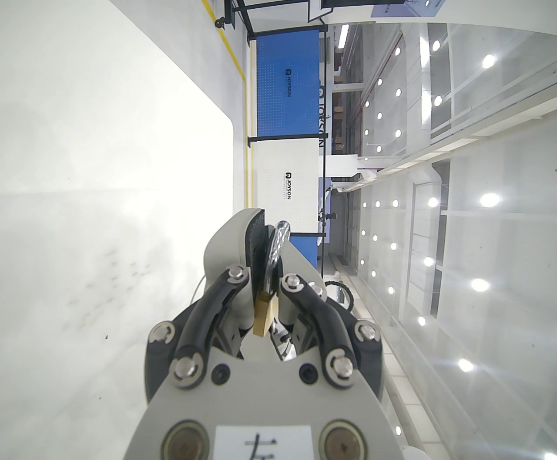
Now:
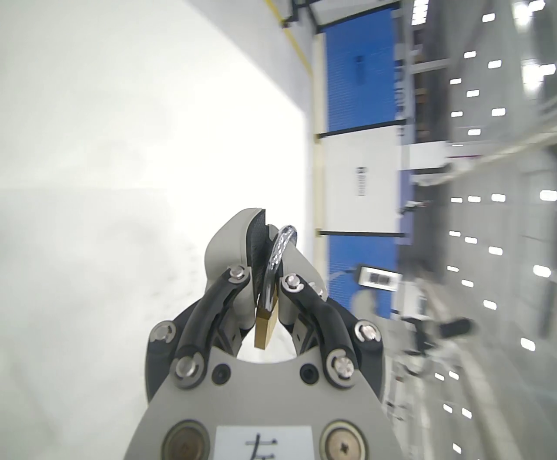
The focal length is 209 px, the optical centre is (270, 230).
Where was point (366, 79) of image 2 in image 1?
[293, 92]
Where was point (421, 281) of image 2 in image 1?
[339, 274]
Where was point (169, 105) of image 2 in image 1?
[87, 106]
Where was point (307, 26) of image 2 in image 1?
[241, 30]
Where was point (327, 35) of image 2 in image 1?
[259, 43]
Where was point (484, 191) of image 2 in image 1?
[385, 198]
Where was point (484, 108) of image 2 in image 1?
[387, 129]
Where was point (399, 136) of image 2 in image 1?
[320, 148]
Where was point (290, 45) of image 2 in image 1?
[224, 46]
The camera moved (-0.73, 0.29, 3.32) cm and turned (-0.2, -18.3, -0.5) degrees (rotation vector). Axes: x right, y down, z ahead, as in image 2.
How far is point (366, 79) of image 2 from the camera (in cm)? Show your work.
Match in image 1: (293, 92)
Lens distortion: small
Without the rotation = (293, 92) rotated by (0.2, 18.3, 0.5) degrees = (367, 78)
Disparity in x = 367 - 366 = 1 px, too small to triangulate
Estimated depth: about 268.1 cm
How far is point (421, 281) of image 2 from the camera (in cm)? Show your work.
Match in image 1: (339, 274)
Lens distortion: small
Without the rotation = (339, 274) rotated by (0.2, 18.3, 0.5) degrees = (424, 282)
Disparity in x = 424 - 421 = 3 px, too small to triangulate
Estimated depth: about 556.6 cm
